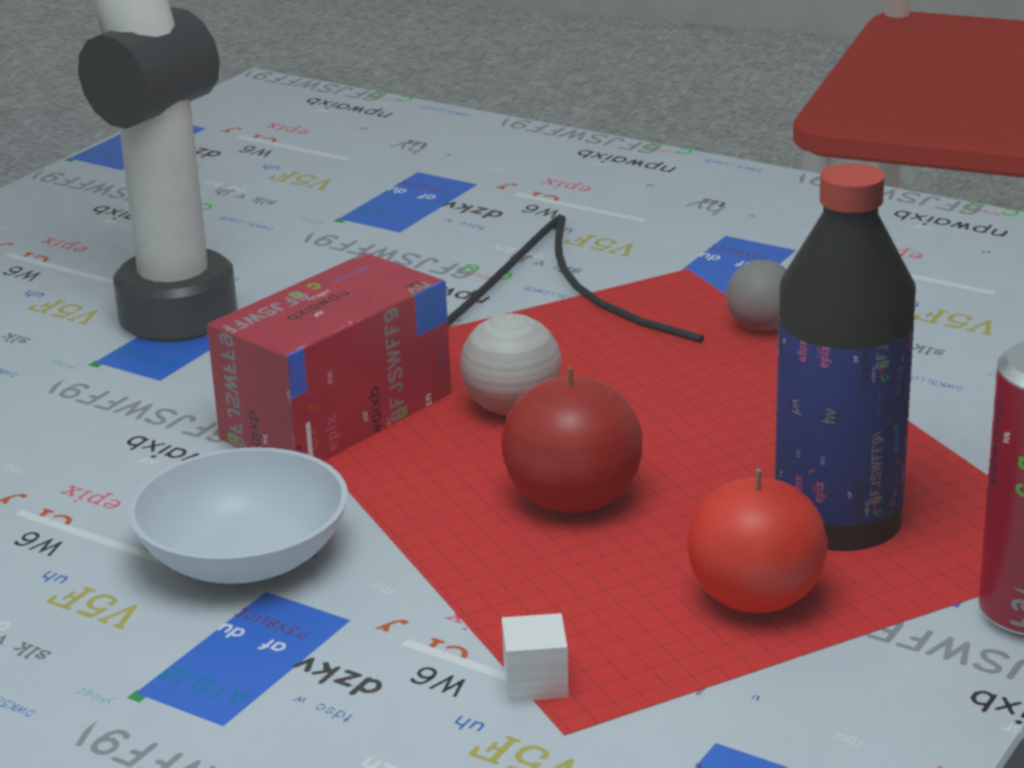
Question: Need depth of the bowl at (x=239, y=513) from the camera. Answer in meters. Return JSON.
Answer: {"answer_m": 1.105}

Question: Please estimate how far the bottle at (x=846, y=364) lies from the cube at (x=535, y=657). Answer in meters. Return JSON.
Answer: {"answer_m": 0.208}

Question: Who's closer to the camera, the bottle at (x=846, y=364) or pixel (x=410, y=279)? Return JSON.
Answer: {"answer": "bottle at (x=846, y=364)"}

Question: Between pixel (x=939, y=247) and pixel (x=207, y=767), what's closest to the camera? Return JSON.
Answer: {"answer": "pixel (x=207, y=767)"}

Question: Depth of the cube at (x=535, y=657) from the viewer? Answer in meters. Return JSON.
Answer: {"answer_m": 0.950}

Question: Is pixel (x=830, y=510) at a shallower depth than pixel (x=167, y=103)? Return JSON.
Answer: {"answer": true}

